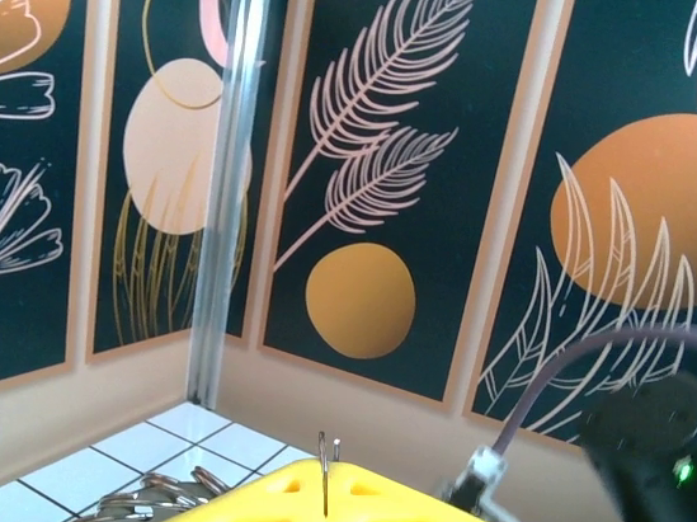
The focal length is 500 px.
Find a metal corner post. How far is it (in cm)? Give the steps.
Pixel: (248, 17)
Opposite edges: (208, 199), (241, 203)
Apparent size = √((241 − 208)² + (203 − 199)²) = 33 px
Real size ≈ 5.4 cm
Distance = focal length × real size ÷ apparent size = 500 × 5.4 ÷ 33 = 81.8 cm
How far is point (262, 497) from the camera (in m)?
0.076
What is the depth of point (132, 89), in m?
0.629
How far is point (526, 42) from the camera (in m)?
0.626
